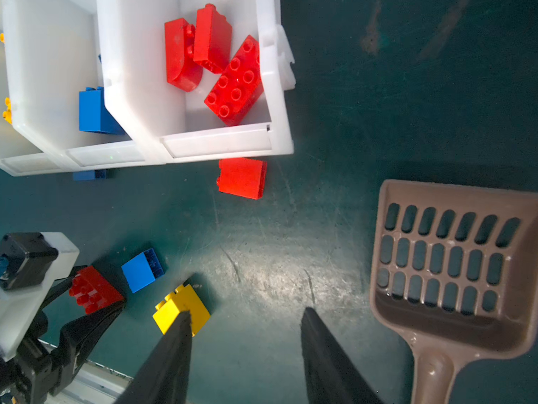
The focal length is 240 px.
If you faced the camera, which of your ears, left or right, would be farther from the yellow brick at pixel (181, 300)?
Answer:
left
If I poke the yellow brick at pixel (181, 300) on its left side, will it slide toward the centre of the photo?
Answer:
yes
Cropping in from just one edge, from which edge, top or bottom, would the yellow brick at pixel (181, 300) survive longer than the red lego at pixel (241, 180)?
Answer:
top
For a viewer looking at a mirror reflection of this photo, which item sits on the right-hand side, the blue brick at pixel (142, 269) or the red lego at pixel (241, 180)?
Answer:
the blue brick
